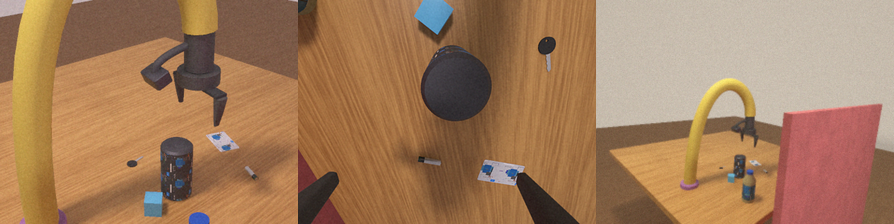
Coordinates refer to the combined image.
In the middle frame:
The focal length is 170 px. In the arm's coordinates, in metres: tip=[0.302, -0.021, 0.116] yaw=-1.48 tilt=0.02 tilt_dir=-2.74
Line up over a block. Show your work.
Block: at (434, 14)
Where the gripper would land: (438, 87)
Gap right in the picture ≈ -0.004 m
Gap up in the picture ≈ 0.102 m
Picture right, in the arm's axes = (cos(yaw), sin(yaw)) = (cos(-1.48), sin(-1.48)) = (0.091, -0.996)
Picture up, in the arm's axes = (-sin(yaw), cos(yaw)) = (0.996, 0.091)
Move = gap right * picture right + gap up * picture up = -0.004 * (0.091, -0.996) + 0.102 * (0.996, 0.091) = (0.101, 0.013) m
New position = tip + move = (0.302, -0.021) + (0.101, 0.013) = (0.403, -0.008) m
Length of the move = sqrt(0.101^2 + 0.013^2) = 0.102 m
Lined up before the move (within 0.02 m)? 0.102 >= 0.02, so no
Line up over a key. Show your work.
Key: at (547, 49)
Where the gripper would land: (438, 87)
Gap right in the picture ≈ 0.162 m
Gap up in the picture ≈ 0.062 m
Picture right, in the arm's axes = (cos(yaw), sin(yaw)) = (cos(-1.48), sin(-1.48)) = (0.091, -0.996)
Picture up, in the arm's axes = (-sin(yaw), cos(yaw)) = (0.996, 0.091)
Move = gap right * picture right + gap up * picture up = 0.162 * (0.091, -0.996) + 0.062 * (0.996, 0.091) = (0.076, -0.156) m
New position = tip + move = (0.302, -0.021) + (0.076, -0.156) = (0.378, -0.177) m
Length of the move = sqrt(0.076^2 + (-0.156)^2) = 0.174 m
Lined up before the move (within 0.02 m)? 0.174 >= 0.02, so no
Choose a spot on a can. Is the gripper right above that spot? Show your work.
Can: at (455, 84)
Where the gripper would land: (438, 87)
Gap right in the picture ≈ 0.020 m
Gap up in the picture ≈ 0.039 m
Picture right, in the arm's axes = (cos(yaw), sin(yaw)) = (cos(-1.48), sin(-1.48)) = (0.091, -0.996)
Picture up, in the arm's axes = (-sin(yaw), cos(yaw)) = (0.996, 0.091)
Move = gap right * picture right + gap up * picture up = 0.020 * (0.091, -0.996) + 0.039 * (0.996, 0.091) = (0.041, -0.016) m
New position = tip + move = (0.302, -0.021) + (0.041, -0.016) = (0.343, -0.037) m
Length of the move = sqrt(0.041^2 + (-0.016)^2) = 0.044 m
Lined up (within 0.02 m)? 0.044 >= 0.02, so no
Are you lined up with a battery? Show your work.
Battery: at (429, 160)
Where the gripper would land: (438, 87)
Gap right in the picture ≈ -0.018 m
Gap up in the picture ≈ -0.140 m
Picture right, in the arm's axes = (cos(yaw), sin(yaw)) = (cos(-1.48), sin(-1.48)) = (0.091, -0.996)
Picture up, in the arm's axes = (-sin(yaw), cos(yaw)) = (0.996, 0.091)
Move = gap right * picture right + gap up * picture up = -0.018 * (0.091, -0.996) + (-0.140) * (0.996, 0.091) = (-0.141, 0.005) m
New position = tip + move = (0.302, -0.021) + (-0.141, 0.005) = (0.161, -0.016) m
Length of the move = sqrt((-0.141)^2 + 0.005^2) = 0.141 m
Lined up (within 0.02 m)? 0.141 >= 0.02, so no
